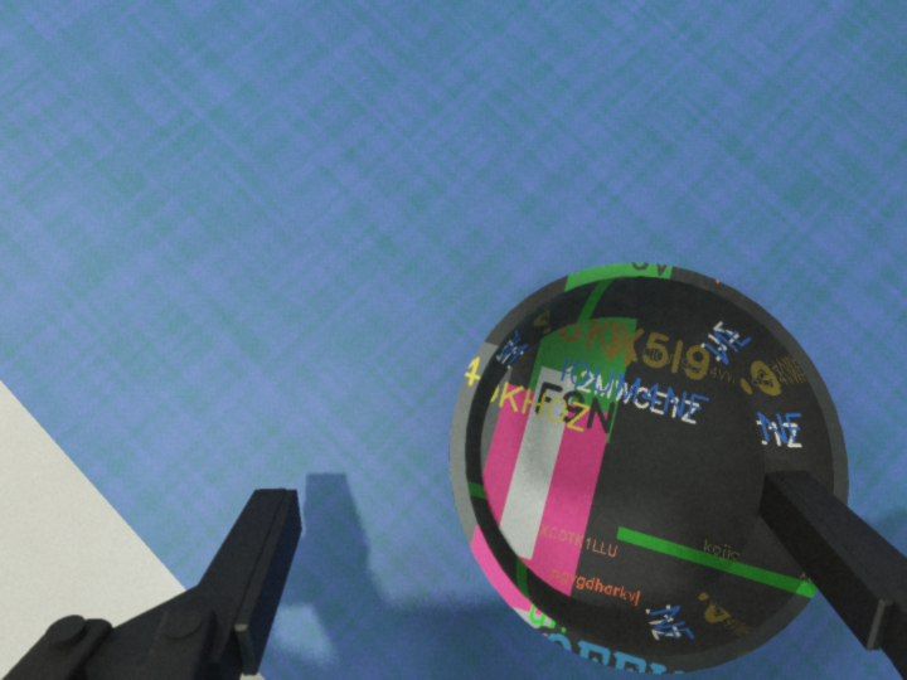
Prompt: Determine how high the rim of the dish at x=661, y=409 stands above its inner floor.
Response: 0.017 metres

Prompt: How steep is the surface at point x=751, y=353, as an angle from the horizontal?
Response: 75 degrees

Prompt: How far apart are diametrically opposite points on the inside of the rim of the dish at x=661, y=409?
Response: 0.072 metres

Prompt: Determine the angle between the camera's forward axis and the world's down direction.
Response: 13 degrees

